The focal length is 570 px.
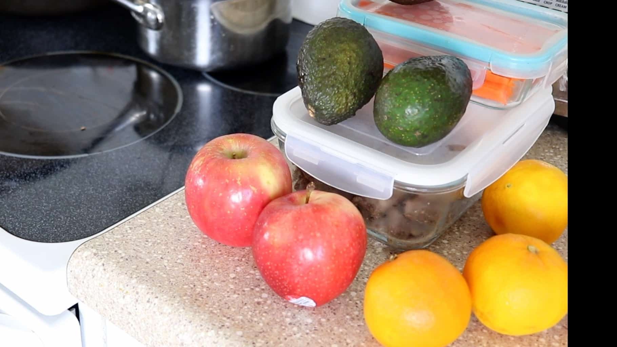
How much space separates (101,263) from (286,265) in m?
0.19

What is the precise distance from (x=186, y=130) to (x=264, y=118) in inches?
4.9

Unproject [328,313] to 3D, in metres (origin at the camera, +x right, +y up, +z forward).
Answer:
(0.02, -0.12, 0.50)

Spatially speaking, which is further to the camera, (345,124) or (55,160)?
(55,160)

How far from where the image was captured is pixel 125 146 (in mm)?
827

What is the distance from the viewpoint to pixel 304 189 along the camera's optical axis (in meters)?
0.59

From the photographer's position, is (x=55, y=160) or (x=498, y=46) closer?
(x=498, y=46)

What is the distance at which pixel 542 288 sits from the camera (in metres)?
0.45

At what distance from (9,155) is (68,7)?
54cm

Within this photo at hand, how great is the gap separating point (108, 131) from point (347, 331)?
544 mm

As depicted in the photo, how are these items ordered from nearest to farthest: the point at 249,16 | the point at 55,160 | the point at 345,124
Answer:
the point at 345,124, the point at 55,160, the point at 249,16

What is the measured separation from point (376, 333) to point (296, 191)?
0.57 feet

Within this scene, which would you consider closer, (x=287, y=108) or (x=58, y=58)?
(x=287, y=108)

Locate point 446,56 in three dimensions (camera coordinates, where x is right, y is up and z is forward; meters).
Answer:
(0.13, 0.11, 0.53)

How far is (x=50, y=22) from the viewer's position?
120 centimetres

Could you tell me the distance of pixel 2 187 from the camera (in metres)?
0.71

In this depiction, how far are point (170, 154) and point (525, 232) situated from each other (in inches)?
19.1

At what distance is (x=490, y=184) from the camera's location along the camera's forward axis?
0.58 metres

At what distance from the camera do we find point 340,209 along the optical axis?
487 millimetres

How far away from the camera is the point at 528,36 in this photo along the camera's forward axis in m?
0.61

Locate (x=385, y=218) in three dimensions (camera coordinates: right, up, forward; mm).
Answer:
(75, -43, 557)

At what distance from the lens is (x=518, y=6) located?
0.68 meters

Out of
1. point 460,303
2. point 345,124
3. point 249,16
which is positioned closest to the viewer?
point 460,303
